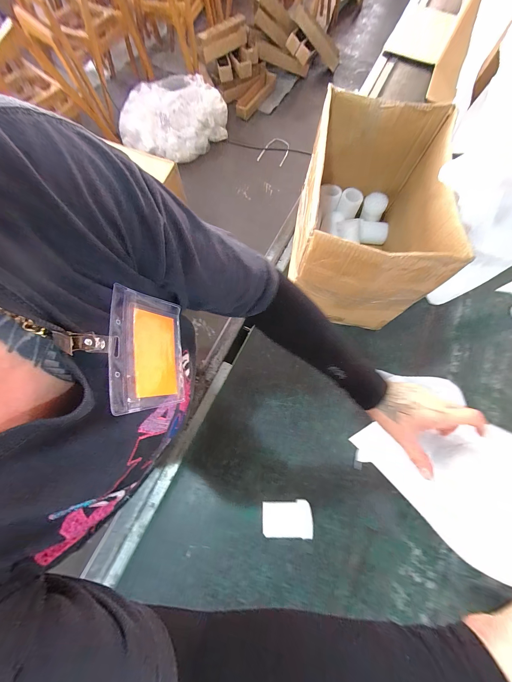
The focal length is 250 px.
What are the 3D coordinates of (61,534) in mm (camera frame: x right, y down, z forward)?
(-155, 154, 199)

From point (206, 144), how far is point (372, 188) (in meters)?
1.96

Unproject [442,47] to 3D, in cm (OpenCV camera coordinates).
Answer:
(96.7, -152.6, 129.7)

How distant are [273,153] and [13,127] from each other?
2473 mm

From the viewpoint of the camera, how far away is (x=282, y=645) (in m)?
0.22

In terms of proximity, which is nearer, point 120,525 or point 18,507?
point 18,507

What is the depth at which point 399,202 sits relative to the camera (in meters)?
0.80

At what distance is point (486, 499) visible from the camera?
479mm

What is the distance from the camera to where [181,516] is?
608 mm

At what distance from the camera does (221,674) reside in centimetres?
20.7

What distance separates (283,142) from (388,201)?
6.170ft

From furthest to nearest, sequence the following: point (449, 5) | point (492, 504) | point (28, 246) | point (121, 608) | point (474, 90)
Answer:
point (449, 5), point (474, 90), point (492, 504), point (121, 608), point (28, 246)

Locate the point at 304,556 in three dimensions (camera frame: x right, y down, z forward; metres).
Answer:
(0.113, 0.504, 0.583)

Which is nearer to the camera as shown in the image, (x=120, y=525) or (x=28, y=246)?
(x=28, y=246)

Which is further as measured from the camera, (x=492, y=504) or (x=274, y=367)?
(x=274, y=367)

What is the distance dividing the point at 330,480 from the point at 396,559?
0.22 meters

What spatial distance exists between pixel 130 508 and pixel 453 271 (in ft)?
2.87

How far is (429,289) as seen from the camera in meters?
0.53

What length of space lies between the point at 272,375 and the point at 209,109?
2.44m

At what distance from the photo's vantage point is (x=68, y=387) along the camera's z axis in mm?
192

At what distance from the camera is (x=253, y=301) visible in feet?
1.05

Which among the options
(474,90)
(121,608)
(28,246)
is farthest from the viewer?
(474,90)

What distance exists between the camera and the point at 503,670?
17.0 cm
